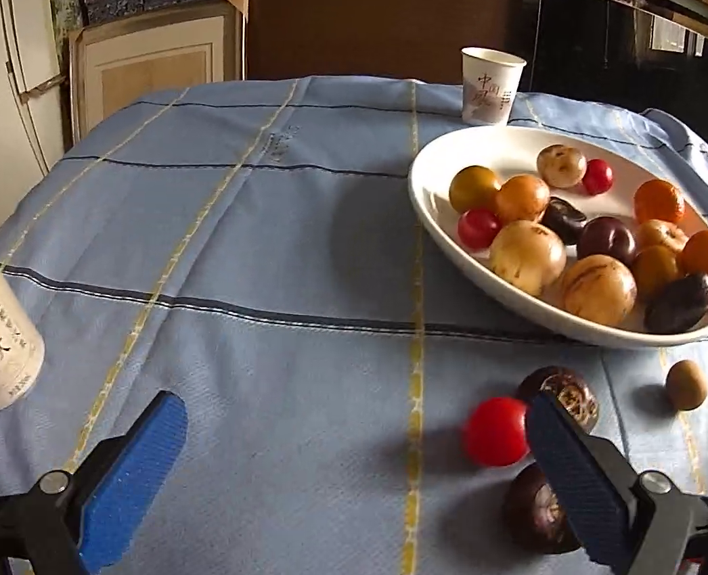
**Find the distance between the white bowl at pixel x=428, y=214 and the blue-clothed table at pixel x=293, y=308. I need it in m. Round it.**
Around 0.09 m.

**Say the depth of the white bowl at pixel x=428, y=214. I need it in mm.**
Approximately 237 mm.

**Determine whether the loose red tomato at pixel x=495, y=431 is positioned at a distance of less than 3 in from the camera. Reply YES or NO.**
NO

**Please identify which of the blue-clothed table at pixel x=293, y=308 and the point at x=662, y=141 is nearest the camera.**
Going with the blue-clothed table at pixel x=293, y=308.

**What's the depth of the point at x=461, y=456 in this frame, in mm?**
I'd estimate 168 mm.

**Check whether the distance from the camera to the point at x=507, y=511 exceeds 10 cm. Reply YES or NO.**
YES

